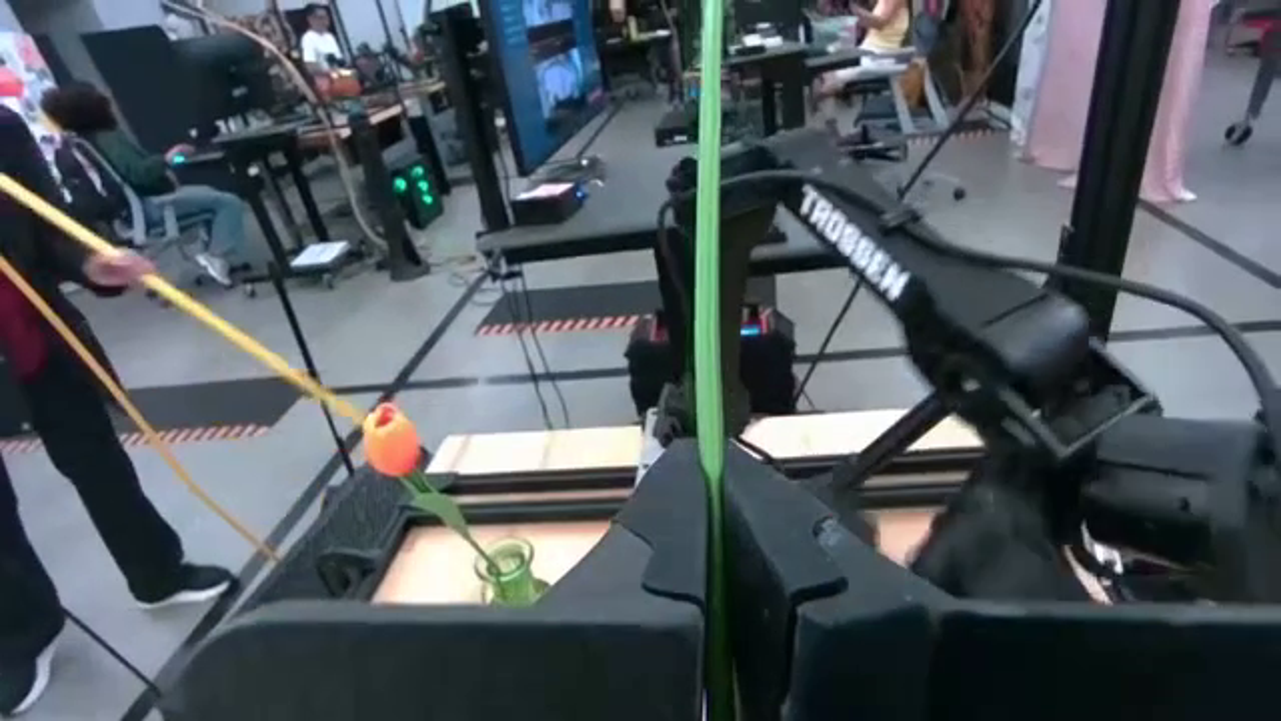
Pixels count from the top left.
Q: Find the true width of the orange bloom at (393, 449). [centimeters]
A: About 3.0 cm, judging by the image.
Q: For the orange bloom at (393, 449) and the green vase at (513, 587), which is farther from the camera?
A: It's the green vase.
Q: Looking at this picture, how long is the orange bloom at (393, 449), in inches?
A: Roughly 1.9 in.
